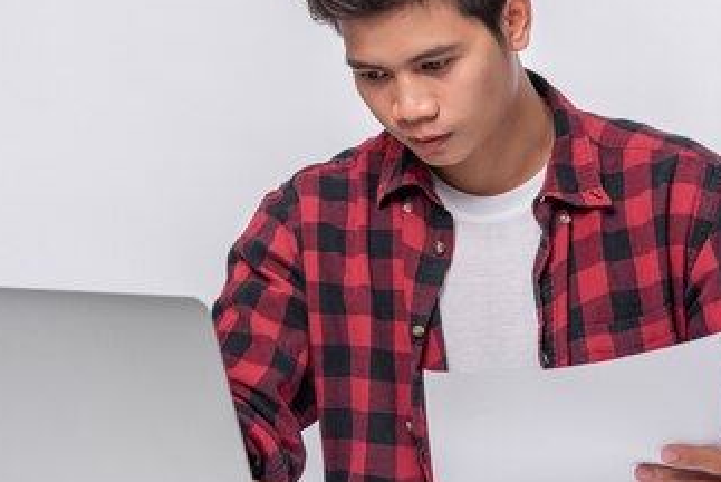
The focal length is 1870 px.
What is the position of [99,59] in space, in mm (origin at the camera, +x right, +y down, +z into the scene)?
(-426, -297, 3041)

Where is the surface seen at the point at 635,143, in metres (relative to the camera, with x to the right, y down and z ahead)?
(0.31, -0.11, 2.14)

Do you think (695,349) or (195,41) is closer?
(695,349)

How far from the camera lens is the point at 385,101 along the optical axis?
1986 millimetres

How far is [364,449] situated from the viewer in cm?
222

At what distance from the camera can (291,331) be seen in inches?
86.1

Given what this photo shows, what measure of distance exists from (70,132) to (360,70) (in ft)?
3.76

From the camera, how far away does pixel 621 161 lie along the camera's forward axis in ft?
7.00

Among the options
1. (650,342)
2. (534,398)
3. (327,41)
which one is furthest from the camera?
(327,41)

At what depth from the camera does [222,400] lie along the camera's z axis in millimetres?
1285

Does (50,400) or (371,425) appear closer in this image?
(50,400)

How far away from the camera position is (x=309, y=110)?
2.93 metres

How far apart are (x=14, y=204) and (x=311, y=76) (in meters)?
0.55

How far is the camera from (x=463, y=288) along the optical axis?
2.14m

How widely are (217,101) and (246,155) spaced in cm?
10

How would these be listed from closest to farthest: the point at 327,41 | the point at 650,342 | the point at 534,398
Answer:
the point at 534,398
the point at 650,342
the point at 327,41

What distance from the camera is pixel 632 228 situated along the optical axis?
2.11 metres

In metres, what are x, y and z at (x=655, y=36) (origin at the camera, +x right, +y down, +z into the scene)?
(0.45, -0.31, 2.84)

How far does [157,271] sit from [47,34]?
1.41ft

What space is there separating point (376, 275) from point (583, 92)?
30.1 inches

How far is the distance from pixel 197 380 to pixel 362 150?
990 mm

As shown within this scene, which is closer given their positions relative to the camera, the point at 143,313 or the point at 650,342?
the point at 143,313

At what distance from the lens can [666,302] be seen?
2110 mm
